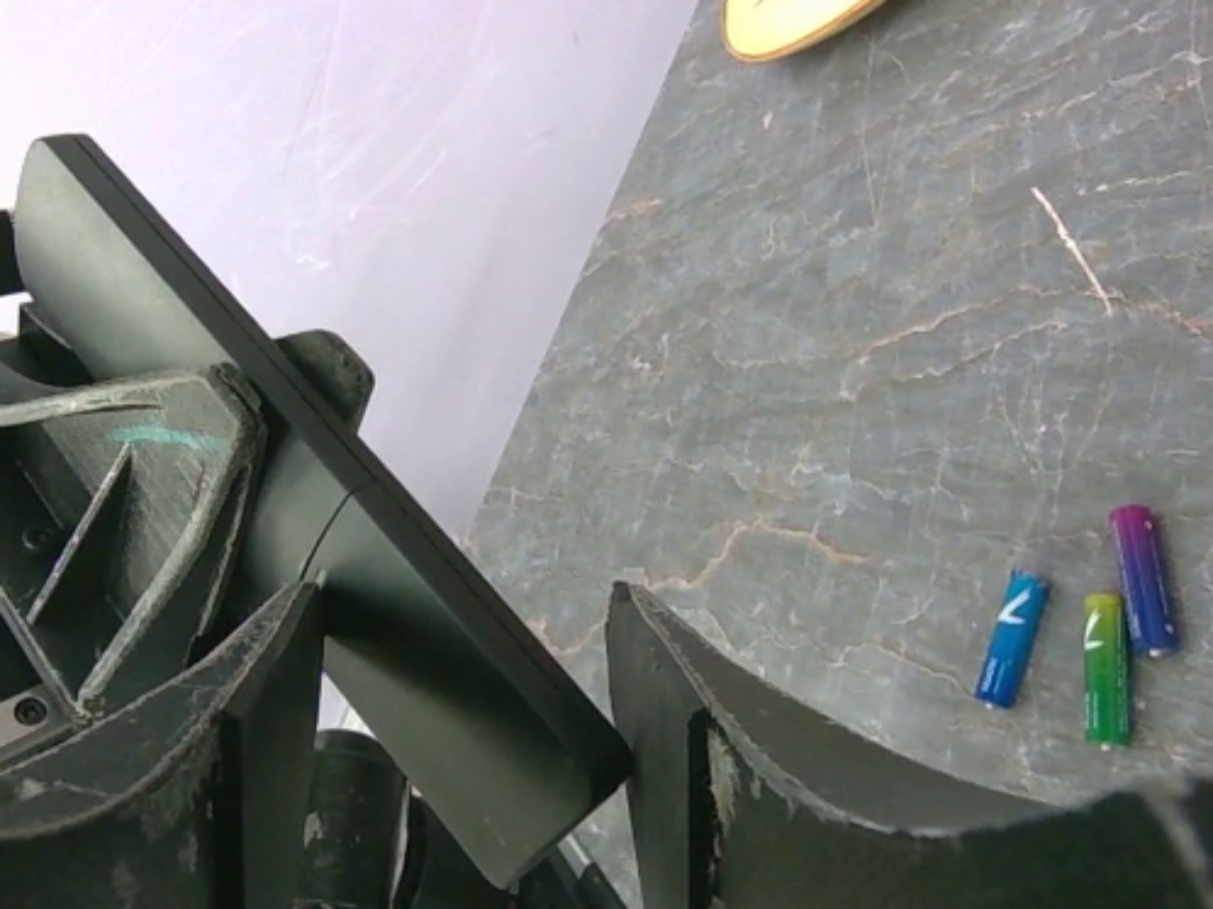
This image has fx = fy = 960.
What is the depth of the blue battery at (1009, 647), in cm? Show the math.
Real span ≈ 4.1 cm
Edges: (993, 705), (1031, 577)
Apparent span = sqrt((1031 - 993)^2 + (705 - 577)^2) = 134 px
Distance from the camera = focal length * real span / apparent span = 960 * 4.1 / 134 = 29.4 cm
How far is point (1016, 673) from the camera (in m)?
0.290
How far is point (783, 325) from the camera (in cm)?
45.1
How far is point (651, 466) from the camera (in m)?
0.512
